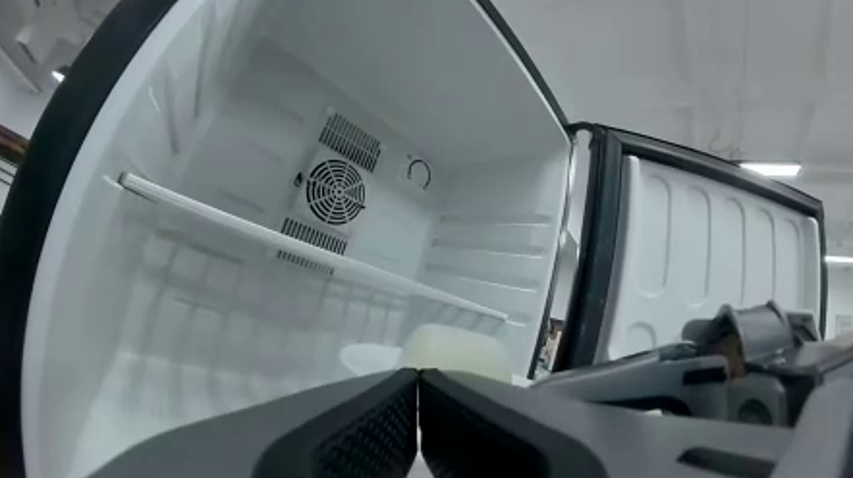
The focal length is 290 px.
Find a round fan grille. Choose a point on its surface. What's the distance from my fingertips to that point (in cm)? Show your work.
Where the fingertips would meet: pixel (427, 364), depth ≈ 11.0 cm
Round fan grille: pixel (332, 187), depth ≈ 35.6 cm
Ahead = object depth - fingertip depth = 35.6 - 11.0 = 24.6 cm
Right of the fingertips ≈ -10.1 cm
Down from the fingertips ≈ -10.7 cm
Distance = √(ahead² + right² + down²) = √(24.6² + (-10.1)² + (-10.7)²) = 28.7 cm
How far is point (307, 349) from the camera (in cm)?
34.2
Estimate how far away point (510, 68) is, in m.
0.266
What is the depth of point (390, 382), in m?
0.096
